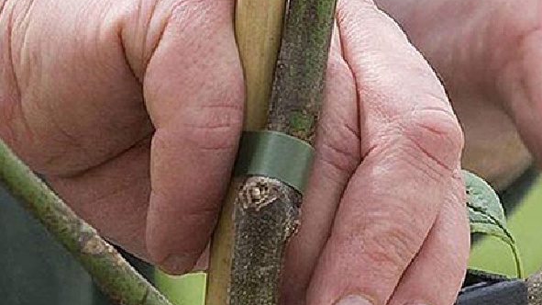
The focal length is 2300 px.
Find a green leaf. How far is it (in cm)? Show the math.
Position in the image: (488, 214)
Endpoints: (464, 171), (521, 274)
Apparent span = sqrt((521 - 464)**2 + (274 - 171)**2) = 118 px
Actual span ~ 3.5 cm
Depth = focal length * actual span / apparent span = 2300 * 3.5 / 118 = 68.2 cm
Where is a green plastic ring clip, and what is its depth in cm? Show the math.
Position in the image: (274, 157)
Endpoints: (238, 148), (309, 166)
Apparent span = sqrt((309 - 238)**2 + (166 - 148)**2) = 73 px
Actual span ~ 1.9 cm
Depth = focal length * actual span / apparent span = 2300 * 1.9 / 73 = 59.9 cm
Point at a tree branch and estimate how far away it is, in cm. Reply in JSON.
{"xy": [541, 296], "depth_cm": 65.1}
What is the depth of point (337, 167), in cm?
62.3
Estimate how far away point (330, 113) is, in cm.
62.4
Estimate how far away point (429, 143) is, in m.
0.619
